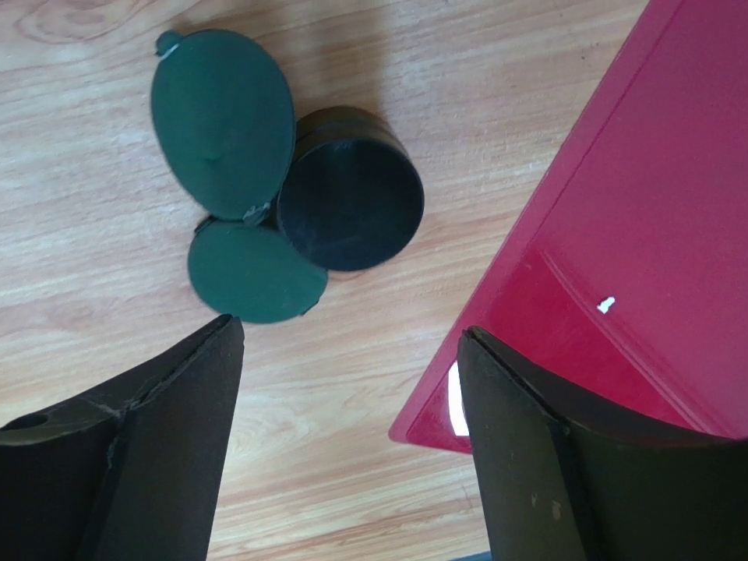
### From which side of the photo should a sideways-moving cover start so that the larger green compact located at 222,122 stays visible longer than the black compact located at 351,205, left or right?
right

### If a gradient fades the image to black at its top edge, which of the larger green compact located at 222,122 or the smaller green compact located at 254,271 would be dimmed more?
the larger green compact

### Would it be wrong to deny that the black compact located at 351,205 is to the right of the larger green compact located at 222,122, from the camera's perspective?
yes

